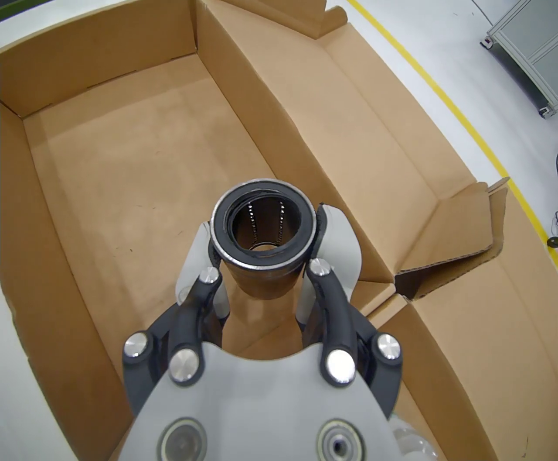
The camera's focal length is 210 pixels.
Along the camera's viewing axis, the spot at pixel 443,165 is 10.9 inches out.
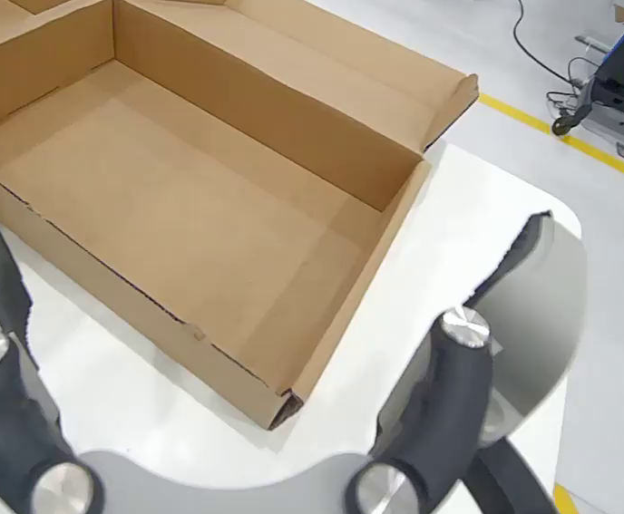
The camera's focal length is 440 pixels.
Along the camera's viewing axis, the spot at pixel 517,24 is 101.5 inches out.
